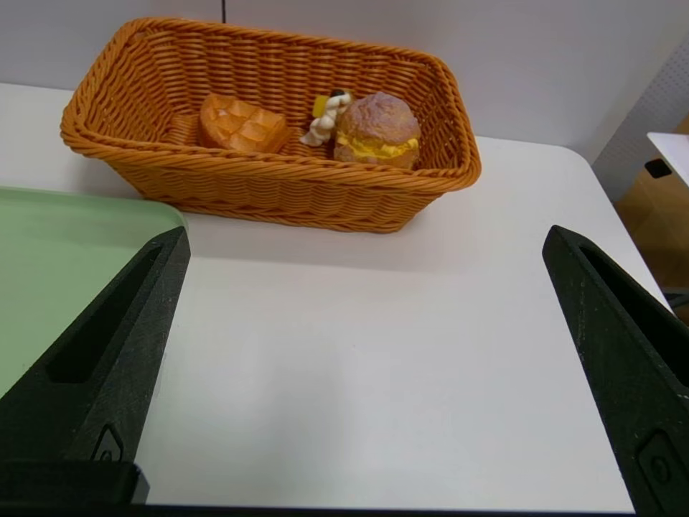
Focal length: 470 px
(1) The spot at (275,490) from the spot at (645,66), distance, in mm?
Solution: 535mm.
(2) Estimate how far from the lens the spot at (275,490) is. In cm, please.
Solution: 25.5cm.
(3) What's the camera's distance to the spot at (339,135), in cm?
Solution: 41.3cm.
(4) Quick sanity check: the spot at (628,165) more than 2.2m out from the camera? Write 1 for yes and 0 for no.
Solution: 0
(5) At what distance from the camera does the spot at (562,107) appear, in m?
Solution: 0.517m.
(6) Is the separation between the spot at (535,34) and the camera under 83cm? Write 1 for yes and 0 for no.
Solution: 1
